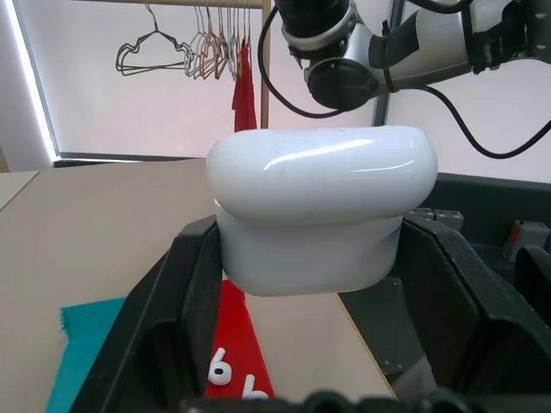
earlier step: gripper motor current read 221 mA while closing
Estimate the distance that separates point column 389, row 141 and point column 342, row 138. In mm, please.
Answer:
11
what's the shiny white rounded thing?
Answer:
it looks like a charging case for wireless earbuds.
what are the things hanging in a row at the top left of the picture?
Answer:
clothes hangers
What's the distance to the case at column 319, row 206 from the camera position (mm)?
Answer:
75
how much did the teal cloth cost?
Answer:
can't tell from the photo
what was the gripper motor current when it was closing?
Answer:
it was 221 mA.
